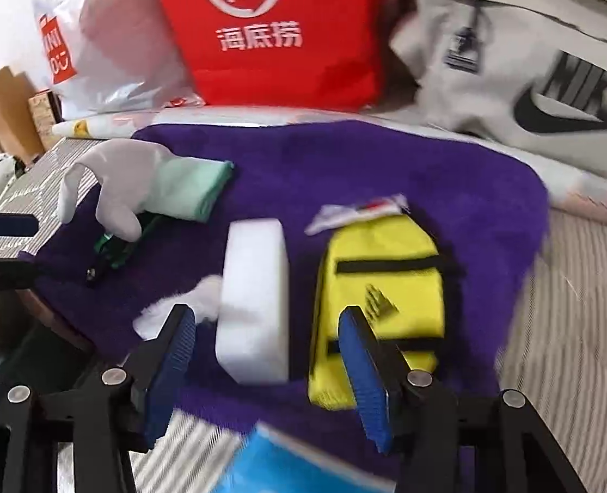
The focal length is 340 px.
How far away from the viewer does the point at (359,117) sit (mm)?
Its depth is about 272 mm.
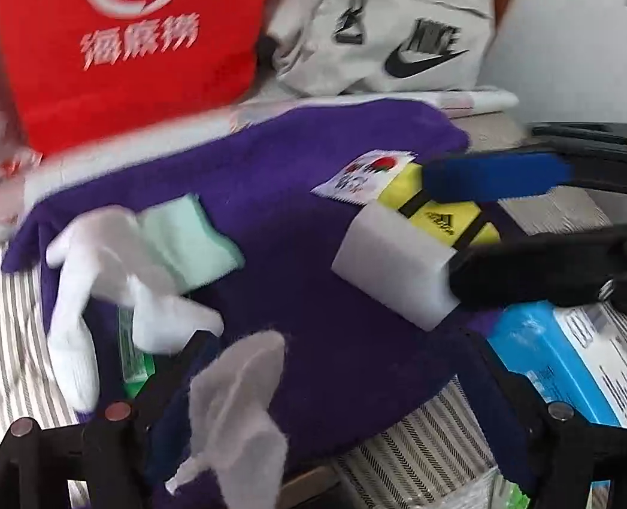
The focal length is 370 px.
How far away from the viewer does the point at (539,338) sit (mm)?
Its depth is about 191 mm.
